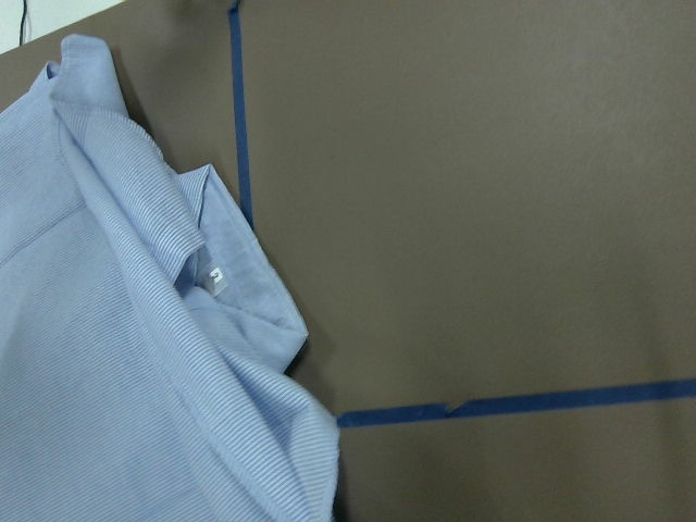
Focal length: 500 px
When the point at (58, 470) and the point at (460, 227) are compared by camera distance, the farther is the point at (58, 470).
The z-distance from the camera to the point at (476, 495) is 0.292 m.
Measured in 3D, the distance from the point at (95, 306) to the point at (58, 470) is 0.129 m.
